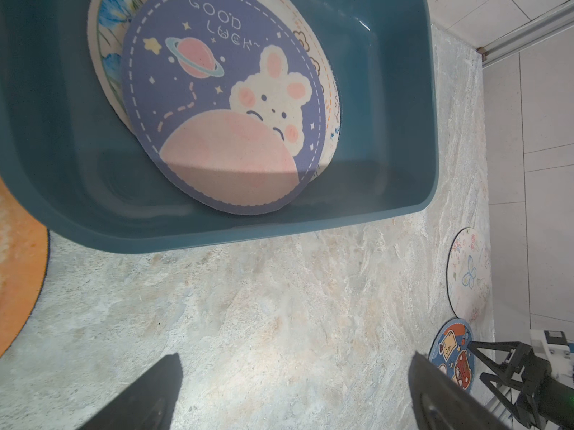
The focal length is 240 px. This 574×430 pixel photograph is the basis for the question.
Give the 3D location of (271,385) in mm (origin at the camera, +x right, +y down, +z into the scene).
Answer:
(-15, 160, 239)

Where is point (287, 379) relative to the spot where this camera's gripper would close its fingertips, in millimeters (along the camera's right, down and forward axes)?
(-3, 109, 154)

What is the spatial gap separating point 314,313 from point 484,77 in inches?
25.04

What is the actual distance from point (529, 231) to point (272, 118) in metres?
0.607

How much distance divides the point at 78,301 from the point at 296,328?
0.183 m

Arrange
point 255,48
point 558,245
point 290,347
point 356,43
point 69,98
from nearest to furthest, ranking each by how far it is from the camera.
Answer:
1. point 69,98
2. point 255,48
3. point 290,347
4. point 356,43
5. point 558,245

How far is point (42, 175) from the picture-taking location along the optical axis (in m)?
0.119

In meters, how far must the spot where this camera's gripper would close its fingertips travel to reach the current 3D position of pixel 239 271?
0.140

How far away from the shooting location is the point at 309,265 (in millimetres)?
264

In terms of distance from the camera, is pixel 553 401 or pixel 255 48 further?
pixel 553 401

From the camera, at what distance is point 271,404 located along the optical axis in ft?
0.782

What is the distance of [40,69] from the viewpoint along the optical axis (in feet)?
0.466

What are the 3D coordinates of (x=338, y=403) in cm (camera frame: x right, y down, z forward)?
(6.3, 21.3, 28.2)

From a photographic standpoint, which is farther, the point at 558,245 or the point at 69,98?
the point at 558,245

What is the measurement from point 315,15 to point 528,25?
48.3 centimetres

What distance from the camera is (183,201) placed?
20.1 cm

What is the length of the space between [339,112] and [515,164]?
0.490 m

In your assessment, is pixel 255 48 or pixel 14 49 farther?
pixel 255 48

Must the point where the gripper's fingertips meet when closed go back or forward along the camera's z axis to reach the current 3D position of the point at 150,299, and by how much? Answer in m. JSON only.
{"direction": "forward", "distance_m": 0.096}

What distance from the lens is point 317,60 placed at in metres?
0.258

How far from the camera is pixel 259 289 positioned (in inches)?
9.23

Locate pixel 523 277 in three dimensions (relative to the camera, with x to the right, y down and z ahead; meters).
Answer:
(0.523, 0.130, 0.502)

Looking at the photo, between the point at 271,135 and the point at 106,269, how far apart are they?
0.162 m

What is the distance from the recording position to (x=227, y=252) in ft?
0.721

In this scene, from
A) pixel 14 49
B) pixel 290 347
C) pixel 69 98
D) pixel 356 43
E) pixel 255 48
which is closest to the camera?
pixel 14 49

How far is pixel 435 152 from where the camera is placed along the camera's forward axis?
26.6 cm

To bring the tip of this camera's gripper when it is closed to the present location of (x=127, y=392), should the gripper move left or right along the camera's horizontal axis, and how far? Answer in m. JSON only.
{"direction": "left", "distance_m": 0.052}
